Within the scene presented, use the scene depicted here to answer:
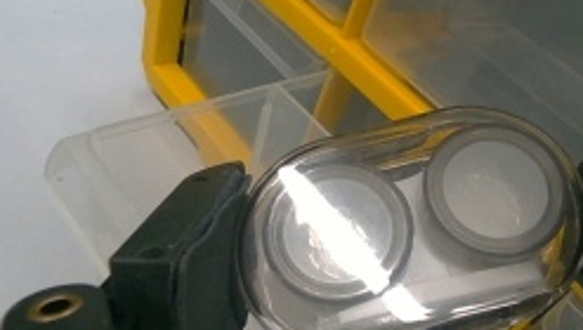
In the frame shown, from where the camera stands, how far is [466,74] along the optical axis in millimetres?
169

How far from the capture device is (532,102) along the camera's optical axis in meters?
0.152

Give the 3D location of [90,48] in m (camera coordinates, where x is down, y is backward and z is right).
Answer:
(-0.076, -0.352, -0.127)

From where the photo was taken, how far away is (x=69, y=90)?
0.319 meters

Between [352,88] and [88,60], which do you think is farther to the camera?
[88,60]

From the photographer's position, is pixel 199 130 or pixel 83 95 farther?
pixel 83 95

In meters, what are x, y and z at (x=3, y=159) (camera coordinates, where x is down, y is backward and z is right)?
(-0.003, -0.271, -0.138)

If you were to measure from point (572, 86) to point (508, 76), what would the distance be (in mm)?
21

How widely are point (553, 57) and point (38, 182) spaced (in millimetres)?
237

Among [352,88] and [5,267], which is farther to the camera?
[5,267]

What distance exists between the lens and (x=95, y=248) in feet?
0.457

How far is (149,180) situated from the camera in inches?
6.41

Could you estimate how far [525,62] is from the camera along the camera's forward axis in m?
0.151

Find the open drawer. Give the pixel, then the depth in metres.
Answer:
(164, 175), 0.168 metres

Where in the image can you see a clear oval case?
(414,232)

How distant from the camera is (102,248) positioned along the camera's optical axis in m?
0.139

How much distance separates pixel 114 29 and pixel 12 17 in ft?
0.193

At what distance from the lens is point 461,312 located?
0.070 metres

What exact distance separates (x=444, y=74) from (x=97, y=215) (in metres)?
0.119
